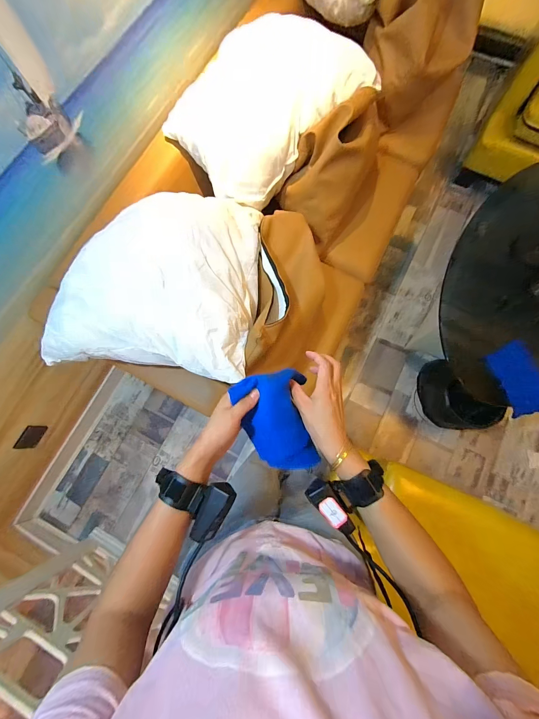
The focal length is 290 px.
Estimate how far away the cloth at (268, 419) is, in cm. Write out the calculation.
Edges: (264, 374), (282, 470)
True span ≈ 14.0 cm
Span in the image = √((282 − 264)² + (470 − 374)²) = 98 px
Distance = focal length × true span ÷ span in the image = 290 × 14.0 ÷ 98 = 41.4 cm
